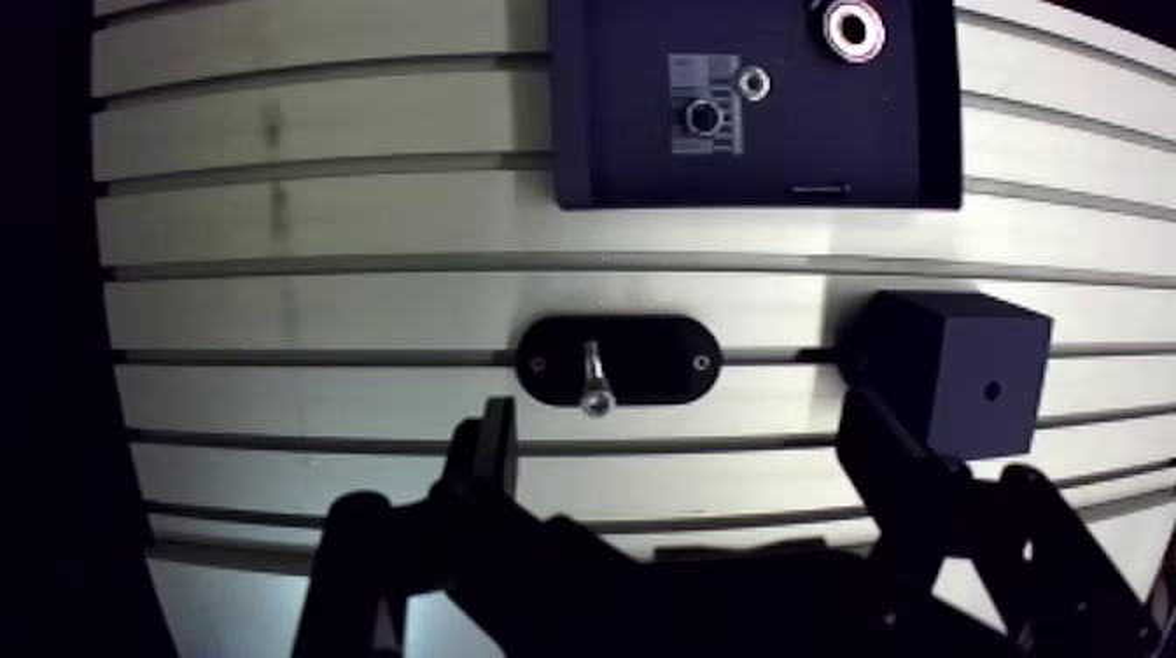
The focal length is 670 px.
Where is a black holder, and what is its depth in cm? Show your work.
Location: (651, 356)
Edge pixels: (513, 365), (721, 365)
Size in pixels = 721 − 513 = 208 px
Real size ≈ 10.5 cm
Distance = focal length × real size ÷ size in pixels = 670 × 10.5 ÷ 208 = 33.8 cm
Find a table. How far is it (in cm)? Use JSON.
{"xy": [315, 228], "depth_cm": 32.4}
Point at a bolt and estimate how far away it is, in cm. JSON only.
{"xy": [595, 377], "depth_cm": 30.2}
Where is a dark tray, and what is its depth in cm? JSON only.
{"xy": [874, 139], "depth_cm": 31.4}
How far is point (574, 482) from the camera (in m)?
0.36
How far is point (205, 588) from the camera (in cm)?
35.9
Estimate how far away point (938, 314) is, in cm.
27.8
